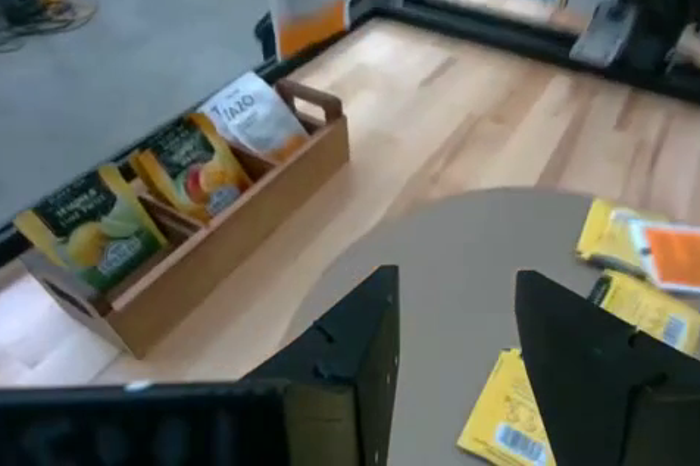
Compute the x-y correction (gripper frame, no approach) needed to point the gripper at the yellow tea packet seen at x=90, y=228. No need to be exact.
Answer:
In the tool frame, pointing the fingers straight at the yellow tea packet seen at x=90, y=228 calls for a shift of 23 centimetres left and 7 centimetres down.
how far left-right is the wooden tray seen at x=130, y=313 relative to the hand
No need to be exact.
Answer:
For the wooden tray seen at x=130, y=313: 19 centimetres left.
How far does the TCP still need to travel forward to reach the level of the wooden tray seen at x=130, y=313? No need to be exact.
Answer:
15 centimetres from the fingertips.
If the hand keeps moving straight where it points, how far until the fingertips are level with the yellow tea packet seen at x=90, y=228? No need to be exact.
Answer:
19 centimetres from the fingertips.
